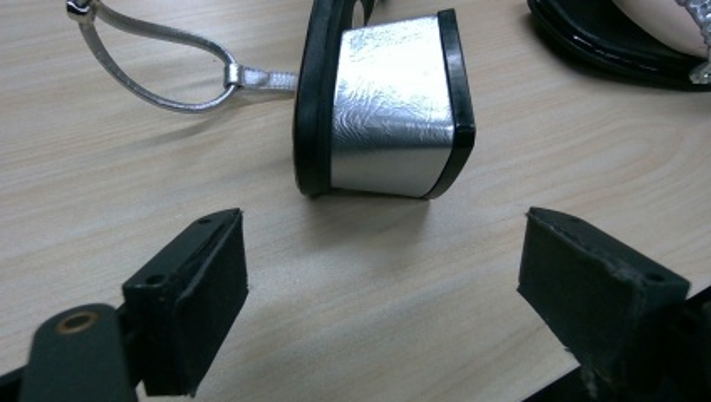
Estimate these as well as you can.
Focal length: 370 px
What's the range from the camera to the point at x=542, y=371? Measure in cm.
About 11.6 centimeters from the camera.

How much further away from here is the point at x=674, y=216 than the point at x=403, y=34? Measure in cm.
The point at x=674, y=216 is 4.6 centimeters farther back.

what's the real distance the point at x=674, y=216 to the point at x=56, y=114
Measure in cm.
Best guess: 26.9 centimeters.

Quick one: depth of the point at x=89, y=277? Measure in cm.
The depth is 11.7 centimeters.

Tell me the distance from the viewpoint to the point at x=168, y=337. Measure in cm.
Roughly 5.8 centimeters from the viewpoint.

